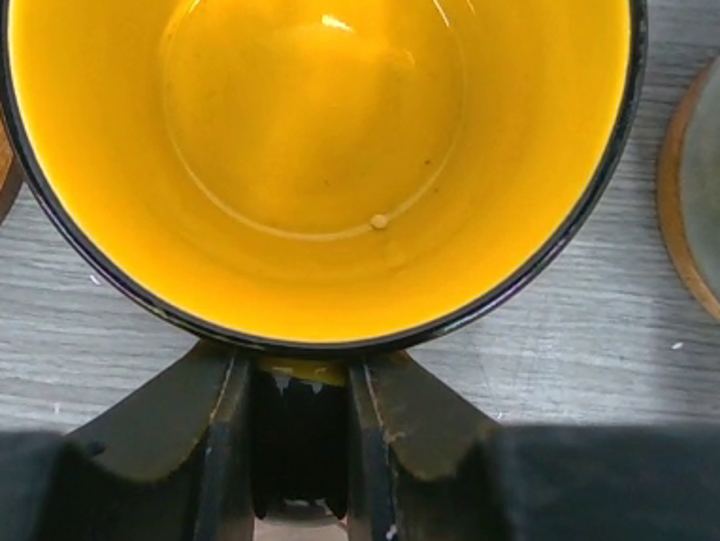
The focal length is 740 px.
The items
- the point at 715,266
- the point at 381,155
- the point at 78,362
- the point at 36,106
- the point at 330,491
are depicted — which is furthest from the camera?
the point at 78,362

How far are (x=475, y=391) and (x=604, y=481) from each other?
16.8cm

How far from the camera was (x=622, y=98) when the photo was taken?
102mm

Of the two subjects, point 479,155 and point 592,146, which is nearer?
point 592,146

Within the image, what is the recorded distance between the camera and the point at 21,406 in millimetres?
194

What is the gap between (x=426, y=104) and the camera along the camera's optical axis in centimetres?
13.7

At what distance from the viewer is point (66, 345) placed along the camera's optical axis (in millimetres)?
193

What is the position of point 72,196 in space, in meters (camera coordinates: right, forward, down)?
(-0.040, 0.100, -0.010)

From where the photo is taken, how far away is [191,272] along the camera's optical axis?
0.112m

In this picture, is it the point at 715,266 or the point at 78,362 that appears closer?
the point at 715,266

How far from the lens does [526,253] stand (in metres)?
0.104

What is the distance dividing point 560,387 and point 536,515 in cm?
17.4

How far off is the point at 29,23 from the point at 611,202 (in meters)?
0.150

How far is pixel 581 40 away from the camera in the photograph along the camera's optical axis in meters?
0.106

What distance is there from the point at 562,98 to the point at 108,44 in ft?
0.233

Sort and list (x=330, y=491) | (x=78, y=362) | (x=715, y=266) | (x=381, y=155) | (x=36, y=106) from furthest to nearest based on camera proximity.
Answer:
1. (x=78, y=362)
2. (x=715, y=266)
3. (x=381, y=155)
4. (x=330, y=491)
5. (x=36, y=106)

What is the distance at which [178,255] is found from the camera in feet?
0.373

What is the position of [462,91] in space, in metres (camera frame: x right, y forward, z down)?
(0.018, 0.133, -0.032)

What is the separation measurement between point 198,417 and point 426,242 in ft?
0.170

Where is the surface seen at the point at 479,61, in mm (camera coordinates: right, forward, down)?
(21, 128, -36)

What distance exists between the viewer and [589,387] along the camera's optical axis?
0.660 feet

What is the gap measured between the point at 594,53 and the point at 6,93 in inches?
3.21

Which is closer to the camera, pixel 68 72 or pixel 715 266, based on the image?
pixel 68 72
